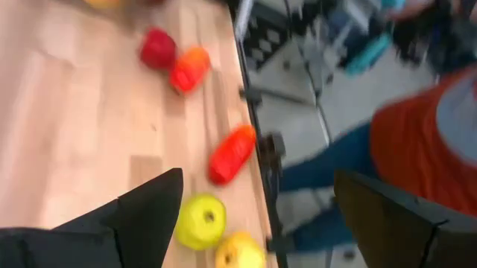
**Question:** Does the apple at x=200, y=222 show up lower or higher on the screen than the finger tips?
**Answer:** lower

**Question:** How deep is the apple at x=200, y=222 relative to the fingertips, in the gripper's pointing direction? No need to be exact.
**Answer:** 15 cm

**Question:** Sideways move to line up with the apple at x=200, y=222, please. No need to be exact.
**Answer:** left 6 cm

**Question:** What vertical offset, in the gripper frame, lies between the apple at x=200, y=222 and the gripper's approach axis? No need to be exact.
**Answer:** down 15 cm

